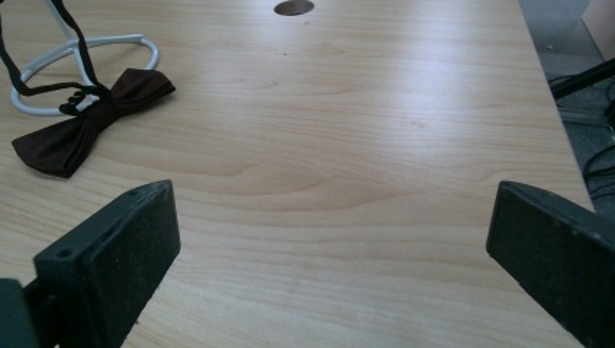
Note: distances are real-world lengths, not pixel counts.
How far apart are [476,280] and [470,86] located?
16.4cm

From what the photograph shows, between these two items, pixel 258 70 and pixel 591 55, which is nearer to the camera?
pixel 258 70

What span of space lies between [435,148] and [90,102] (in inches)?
10.53

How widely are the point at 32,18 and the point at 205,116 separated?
15.02 inches

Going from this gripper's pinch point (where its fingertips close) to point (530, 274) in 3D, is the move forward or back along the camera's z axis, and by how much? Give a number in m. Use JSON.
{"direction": "back", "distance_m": 0.035}

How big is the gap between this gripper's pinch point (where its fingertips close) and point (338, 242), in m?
0.065

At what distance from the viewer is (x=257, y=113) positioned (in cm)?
24.8

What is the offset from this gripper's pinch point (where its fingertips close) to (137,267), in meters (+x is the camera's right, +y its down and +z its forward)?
(-0.046, 0.014, -0.043)

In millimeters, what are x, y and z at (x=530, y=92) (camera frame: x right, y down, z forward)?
(171, -62, 239)

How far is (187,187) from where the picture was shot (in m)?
0.203

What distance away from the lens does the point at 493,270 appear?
0.153 m

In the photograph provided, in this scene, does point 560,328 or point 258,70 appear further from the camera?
point 258,70

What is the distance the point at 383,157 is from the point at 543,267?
0.450 feet

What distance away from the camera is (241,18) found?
371 mm

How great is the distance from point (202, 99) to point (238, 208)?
0.124 m

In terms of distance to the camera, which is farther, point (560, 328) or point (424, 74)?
point (424, 74)

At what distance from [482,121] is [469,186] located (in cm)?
6.4

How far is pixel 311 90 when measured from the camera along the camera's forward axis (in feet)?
0.861

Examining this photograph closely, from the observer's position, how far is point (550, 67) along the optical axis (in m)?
1.447

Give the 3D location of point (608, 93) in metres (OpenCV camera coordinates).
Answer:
(1.206, -0.321, 1.256)

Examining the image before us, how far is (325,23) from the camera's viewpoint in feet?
1.127

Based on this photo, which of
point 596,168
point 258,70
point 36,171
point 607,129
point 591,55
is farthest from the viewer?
point 591,55

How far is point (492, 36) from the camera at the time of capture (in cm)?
29.7

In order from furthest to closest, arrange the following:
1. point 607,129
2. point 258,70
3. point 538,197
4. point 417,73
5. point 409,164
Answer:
point 607,129 > point 258,70 > point 417,73 > point 409,164 > point 538,197

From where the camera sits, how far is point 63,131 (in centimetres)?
22.9

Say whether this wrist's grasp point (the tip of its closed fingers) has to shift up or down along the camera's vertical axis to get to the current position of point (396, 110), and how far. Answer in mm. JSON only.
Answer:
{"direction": "up", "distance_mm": 54}

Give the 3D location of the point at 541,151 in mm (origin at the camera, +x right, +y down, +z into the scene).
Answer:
(150, -14, 200)
